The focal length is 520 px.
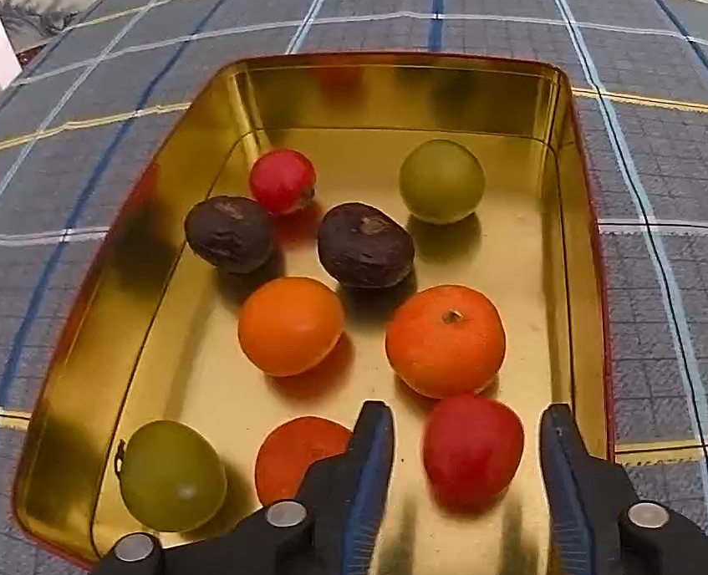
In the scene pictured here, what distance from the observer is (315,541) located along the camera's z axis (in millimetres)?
76

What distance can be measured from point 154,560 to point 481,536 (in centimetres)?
11.6

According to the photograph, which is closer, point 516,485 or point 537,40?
point 516,485

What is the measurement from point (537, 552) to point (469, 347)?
72 mm

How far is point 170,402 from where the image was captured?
194 mm

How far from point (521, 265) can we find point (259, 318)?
11.0 cm

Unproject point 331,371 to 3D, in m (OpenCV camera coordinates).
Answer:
(-0.009, 0.032, 0.193)

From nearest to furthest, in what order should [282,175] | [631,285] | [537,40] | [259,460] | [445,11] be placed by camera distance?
[259,460] → [631,285] → [282,175] → [537,40] → [445,11]

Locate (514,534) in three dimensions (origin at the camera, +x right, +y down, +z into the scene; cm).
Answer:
(4.9, 8.1, 14.8)

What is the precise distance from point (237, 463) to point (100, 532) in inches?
2.56

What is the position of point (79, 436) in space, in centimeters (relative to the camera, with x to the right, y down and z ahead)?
(-10.3, 5.3, 16.4)

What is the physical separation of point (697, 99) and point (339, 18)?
10.68 inches

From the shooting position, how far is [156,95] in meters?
0.33

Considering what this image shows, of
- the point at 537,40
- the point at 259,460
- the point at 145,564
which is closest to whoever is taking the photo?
the point at 145,564

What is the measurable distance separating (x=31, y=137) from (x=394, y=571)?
394 mm

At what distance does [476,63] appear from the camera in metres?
0.22

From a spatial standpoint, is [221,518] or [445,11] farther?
[445,11]

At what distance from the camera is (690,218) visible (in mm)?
208

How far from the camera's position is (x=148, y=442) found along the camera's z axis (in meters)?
0.15

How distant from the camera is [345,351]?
0.20 metres

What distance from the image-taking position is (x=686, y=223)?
0.678ft

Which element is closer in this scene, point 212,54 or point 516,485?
point 516,485

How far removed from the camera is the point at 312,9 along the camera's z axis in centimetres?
38.2
